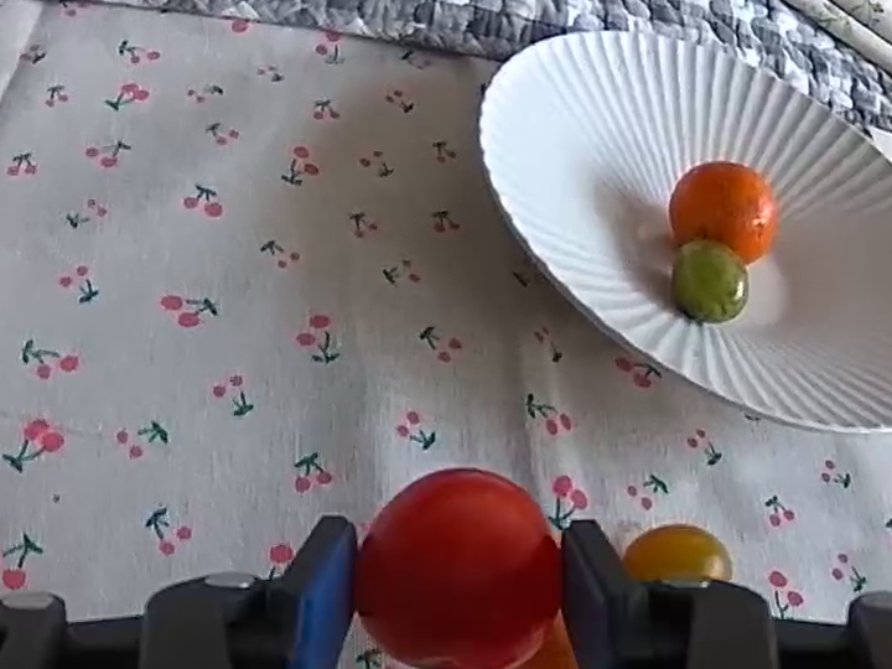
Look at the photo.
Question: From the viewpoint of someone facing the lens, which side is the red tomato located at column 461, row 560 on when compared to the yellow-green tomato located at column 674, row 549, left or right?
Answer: Right

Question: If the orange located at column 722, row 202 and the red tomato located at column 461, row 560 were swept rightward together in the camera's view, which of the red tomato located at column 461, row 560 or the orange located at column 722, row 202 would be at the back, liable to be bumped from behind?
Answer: The red tomato

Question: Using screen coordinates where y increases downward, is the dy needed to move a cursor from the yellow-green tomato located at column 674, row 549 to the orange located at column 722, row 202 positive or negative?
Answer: Negative

